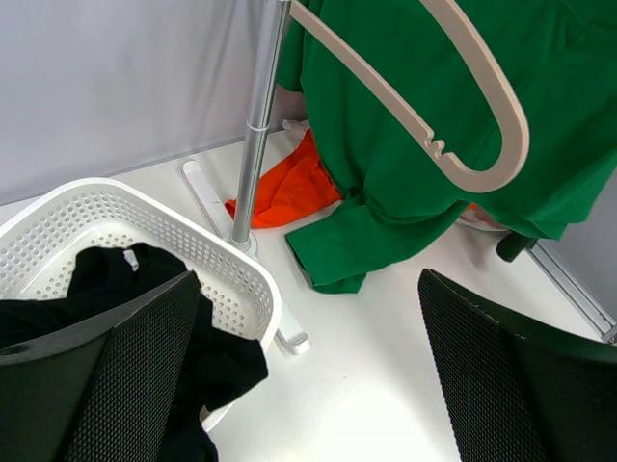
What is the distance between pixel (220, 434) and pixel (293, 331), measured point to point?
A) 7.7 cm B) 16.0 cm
B

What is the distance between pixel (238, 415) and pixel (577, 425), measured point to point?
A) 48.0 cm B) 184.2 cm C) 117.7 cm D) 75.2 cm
A

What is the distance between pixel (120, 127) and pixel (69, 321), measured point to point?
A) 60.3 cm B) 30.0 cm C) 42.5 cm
B

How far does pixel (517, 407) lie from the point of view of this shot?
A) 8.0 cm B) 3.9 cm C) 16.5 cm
A

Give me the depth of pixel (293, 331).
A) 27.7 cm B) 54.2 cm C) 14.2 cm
B

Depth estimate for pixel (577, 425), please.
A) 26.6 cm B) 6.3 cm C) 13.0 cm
B

